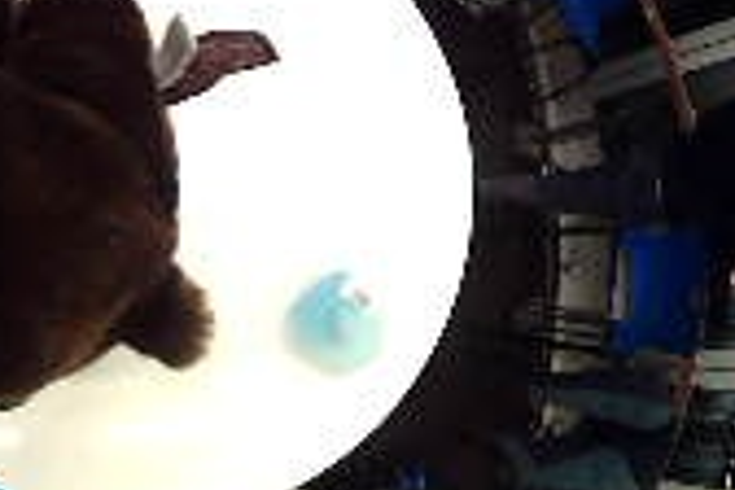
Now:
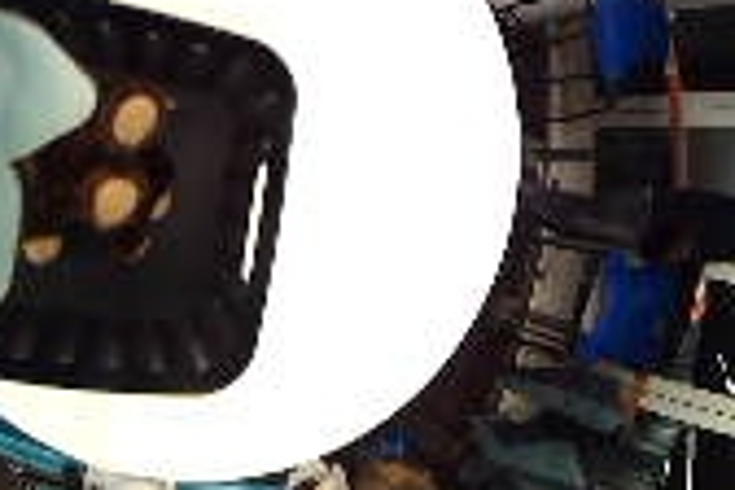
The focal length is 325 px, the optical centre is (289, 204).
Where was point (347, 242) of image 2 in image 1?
[224, 259]
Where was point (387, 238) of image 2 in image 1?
[279, 249]
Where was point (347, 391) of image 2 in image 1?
[265, 433]
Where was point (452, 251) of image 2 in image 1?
[385, 255]
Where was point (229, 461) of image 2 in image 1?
out of view
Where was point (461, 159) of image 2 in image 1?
[375, 145]
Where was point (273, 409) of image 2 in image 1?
[170, 451]
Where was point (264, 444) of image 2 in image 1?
out of view
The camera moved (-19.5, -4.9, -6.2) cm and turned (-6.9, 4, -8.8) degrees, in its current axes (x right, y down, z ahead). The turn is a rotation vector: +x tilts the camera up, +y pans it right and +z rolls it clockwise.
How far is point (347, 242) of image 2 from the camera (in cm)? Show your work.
Same point in image 1: (224, 259)
Lens distortion: small
Corrected for the turn = (224, 259) rotated by (6.9, -4, 8.8) degrees = (196, 208)
Parallax in x = 196 - 347 = -151 px
Pixels from centre = 196 - 289 = -93 px
Depth = (focal length * move right - pixels from centre * move ahead) / parallax = (325 * (-19.5) - (-93) * (-6.2)) / (-151) = (-6337.5 - 576.6) / (-151) = -6914.1 / (-151) = 45.8 cm
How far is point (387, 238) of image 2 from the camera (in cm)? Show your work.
Same point in image 1: (279, 249)
Lens distortion: small
Corrected for the turn = (279, 249) rotated by (6.9, -4, 8.8) degrees = (253, 206)
Parallax in x = 253 - 387 = -134 px
Pixels from centre = 253 - 289 = -36 px
Depth = (focal length * move right - pixels from centre * move ahead) / parallax = (325 * (-19.5) - (-36) * (-6.2)) / (-134) = (-6337.5 - 223.2) / (-134) = -6560.7 / (-134) = 49.0 cm
